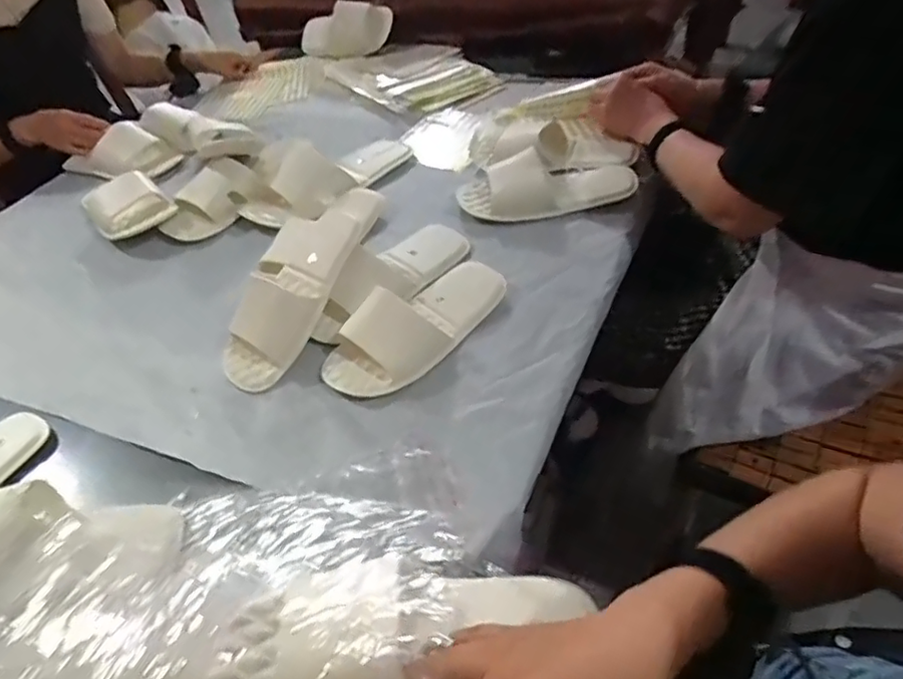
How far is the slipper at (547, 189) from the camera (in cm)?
80.0
